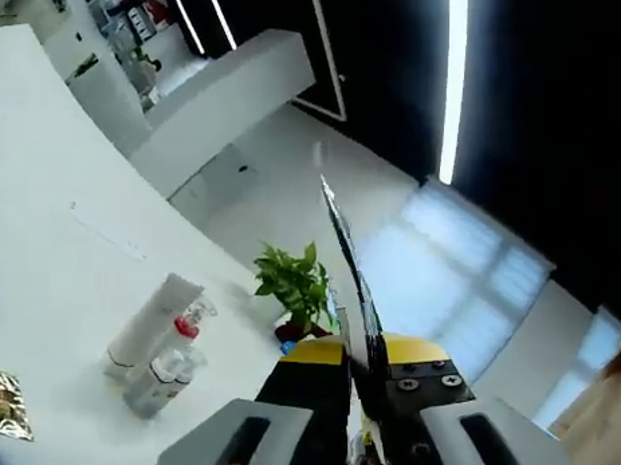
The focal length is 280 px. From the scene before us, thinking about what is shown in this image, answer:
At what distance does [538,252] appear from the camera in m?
2.048

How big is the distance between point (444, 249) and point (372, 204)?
840 mm

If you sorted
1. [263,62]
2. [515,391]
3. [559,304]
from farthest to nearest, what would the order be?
[263,62], [559,304], [515,391]

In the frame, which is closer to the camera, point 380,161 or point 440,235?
point 440,235

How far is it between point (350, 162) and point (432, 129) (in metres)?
0.980

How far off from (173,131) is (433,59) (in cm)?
244.1

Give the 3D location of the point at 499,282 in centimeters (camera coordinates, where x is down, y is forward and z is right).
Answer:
(47.8, 210.0, 166.4)

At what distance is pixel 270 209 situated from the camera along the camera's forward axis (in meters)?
2.962

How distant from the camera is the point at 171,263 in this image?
0.748 metres

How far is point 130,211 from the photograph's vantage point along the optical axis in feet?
2.298

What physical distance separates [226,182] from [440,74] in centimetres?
258.5

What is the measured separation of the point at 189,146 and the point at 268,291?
7.316 ft

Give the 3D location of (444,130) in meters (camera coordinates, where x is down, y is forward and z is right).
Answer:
(-0.757, 1.837, 0.981)

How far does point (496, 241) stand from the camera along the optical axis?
2263mm

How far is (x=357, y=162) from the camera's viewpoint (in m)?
3.016

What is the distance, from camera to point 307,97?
3.539 meters

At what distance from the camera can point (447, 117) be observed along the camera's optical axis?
1.710 meters

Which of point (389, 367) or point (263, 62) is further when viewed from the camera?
point (263, 62)

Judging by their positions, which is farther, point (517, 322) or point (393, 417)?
point (517, 322)

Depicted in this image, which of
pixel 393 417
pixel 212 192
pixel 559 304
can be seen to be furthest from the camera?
pixel 212 192

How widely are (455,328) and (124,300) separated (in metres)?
2.347

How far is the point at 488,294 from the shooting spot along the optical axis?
208.7 centimetres

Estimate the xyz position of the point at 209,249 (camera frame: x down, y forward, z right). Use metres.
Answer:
(0.087, 1.296, -0.483)
